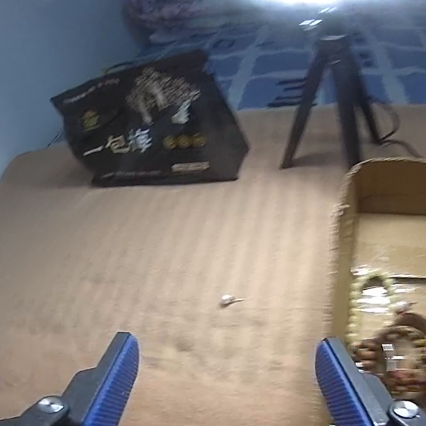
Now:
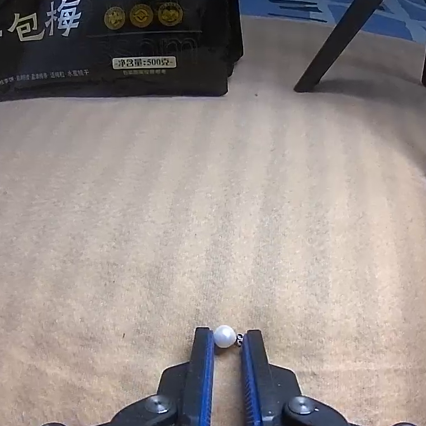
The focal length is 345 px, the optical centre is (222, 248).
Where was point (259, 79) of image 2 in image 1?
[257, 166]
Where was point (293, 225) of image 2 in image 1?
[262, 248]
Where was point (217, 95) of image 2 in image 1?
[233, 180]
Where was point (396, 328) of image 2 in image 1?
[305, 290]
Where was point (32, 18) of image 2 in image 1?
[120, 139]
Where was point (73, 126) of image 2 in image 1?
[157, 205]
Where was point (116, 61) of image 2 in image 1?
[175, 166]
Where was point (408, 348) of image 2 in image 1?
[308, 299]
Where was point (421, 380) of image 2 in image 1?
[313, 313]
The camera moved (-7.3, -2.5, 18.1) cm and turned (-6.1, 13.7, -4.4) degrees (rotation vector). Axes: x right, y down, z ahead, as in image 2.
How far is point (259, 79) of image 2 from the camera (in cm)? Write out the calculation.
Match in image 1: (257, 166)
Lens distortion: too large to triangulate
Estimated depth: about 23.0 cm
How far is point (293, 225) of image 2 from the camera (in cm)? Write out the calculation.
Match in image 1: (262, 248)
Lens distortion: small
Corrected for the turn = (262, 248) rotated by (6.1, -13.7, 4.4) degrees = (180, 211)
Disparity in x = 180 - 293 = -113 px
Pixels from centre = 180 - 222 = -42 px
Depth = (focal length * move right - pixels from centre * move ahead) / disparity = (345 * (-7.3) - (-42) * 18.1) / (-113) = (-2518.5 - (-760.2)) / (-113) = -1758.3 / (-113) = 15.6 cm
